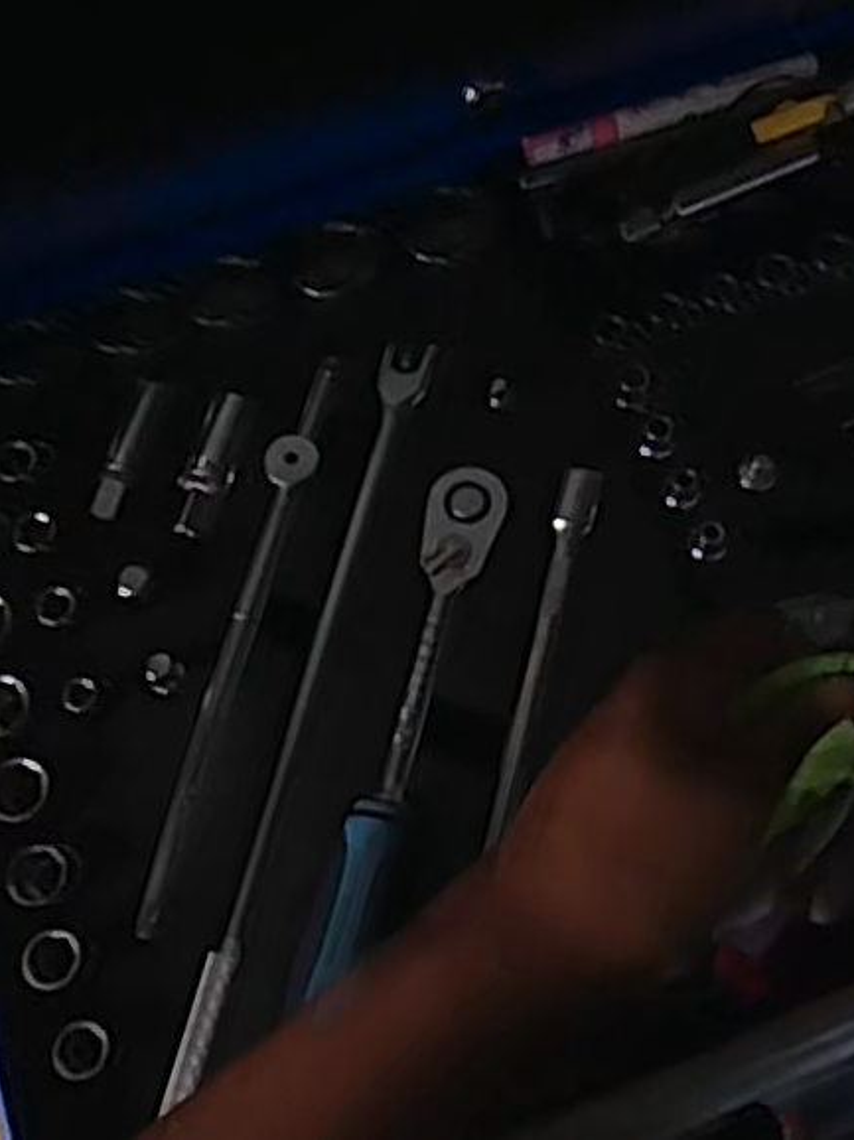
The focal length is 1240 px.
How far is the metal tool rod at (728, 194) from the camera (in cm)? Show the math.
Edge pixels: (621, 237), (817, 152)
Real size across the view ≈ 9.5 cm
Apparent size = √((817 - 621)² + (237 - 152)²) = 214 px
Depth = focal length × real size / apparent size = 1240 × 9.5 / 214 = 55.0 cm
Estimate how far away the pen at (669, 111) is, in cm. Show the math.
Edge pixels: (524, 155), (818, 64)
Real size across the view ≈ 13.9 cm
Apparent size = √((818 - 524)² + (155 - 64)²) = 308 px
Depth = focal length × real size / apparent size = 1240 × 13.9 / 308 = 56.0 cm
